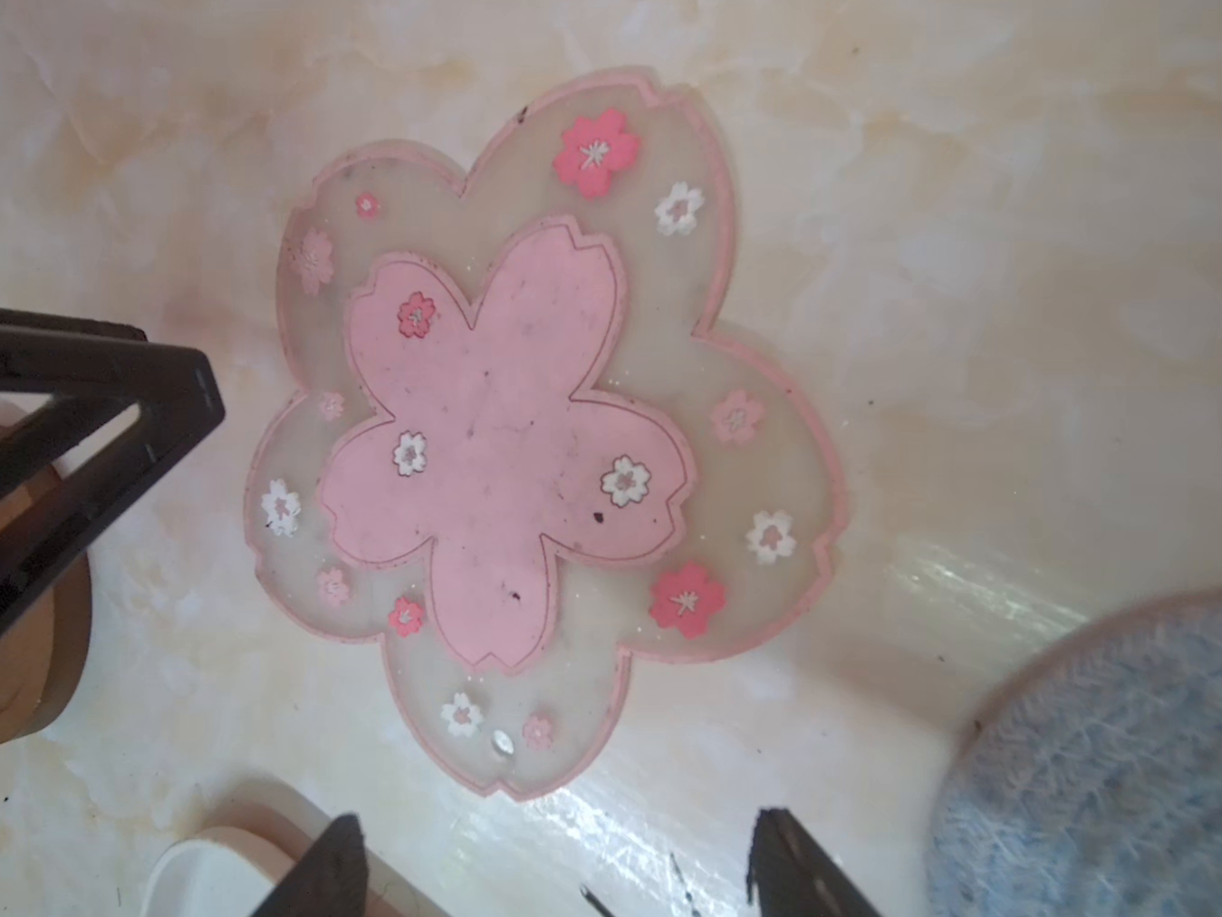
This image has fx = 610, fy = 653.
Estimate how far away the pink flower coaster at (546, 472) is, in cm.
13.9
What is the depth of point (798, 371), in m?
0.121
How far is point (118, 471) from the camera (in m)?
0.118
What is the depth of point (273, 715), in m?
0.180
